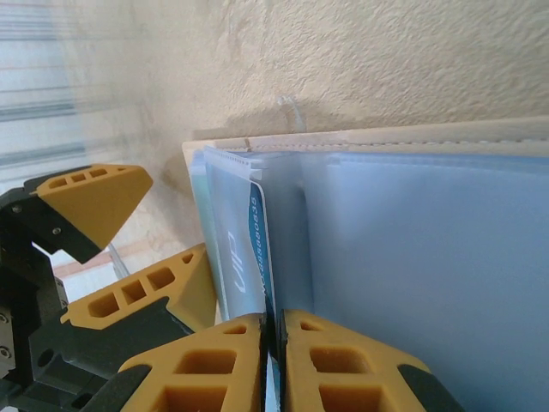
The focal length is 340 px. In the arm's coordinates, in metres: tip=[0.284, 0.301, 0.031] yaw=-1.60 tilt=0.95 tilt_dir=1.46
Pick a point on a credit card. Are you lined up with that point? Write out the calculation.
Credit card: pixel (257, 245)
Spot straight below the gripper: (278, 323)
Error right in the image ≈ -0.010 m
Error up in the image ≈ 0.021 m
Image right, in the arm's axes = (cos(yaw), sin(yaw)) = (cos(-1.60), sin(-1.60)) = (-0.029, -1.000)
Image up, in the arm's axes = (-sin(yaw), cos(yaw)) = (1.000, -0.029)
Move = error right * image right + error up * image up = -0.010 * (-0.029, -1.000) + 0.021 * (1.000, -0.029) = (0.021, 0.009) m
New position = tip + move = (0.284, 0.301) + (0.021, 0.009) = (0.305, 0.310) m
Distance to move = sqrt(0.021^2 + 0.009^2) = 0.023 m
Lined up (within 0.02 m)? 0.023 >= 0.02, so no
